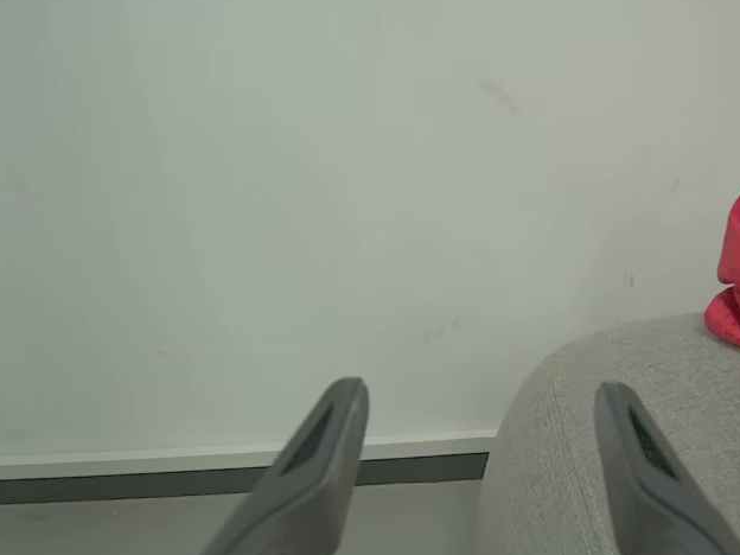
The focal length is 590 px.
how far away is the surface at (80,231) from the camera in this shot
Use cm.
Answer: Maybe 59.5 centimetres.
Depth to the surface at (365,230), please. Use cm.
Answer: Looks like 56.6 centimetres.
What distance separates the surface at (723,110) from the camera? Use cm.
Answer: Approximately 48.4 centimetres.
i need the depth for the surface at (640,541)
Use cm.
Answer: Approximately 7.1 centimetres.
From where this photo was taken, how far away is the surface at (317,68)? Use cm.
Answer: Roughly 51.5 centimetres.
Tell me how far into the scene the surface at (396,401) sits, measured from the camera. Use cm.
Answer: Roughly 64.3 centimetres.
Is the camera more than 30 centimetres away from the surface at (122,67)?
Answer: yes
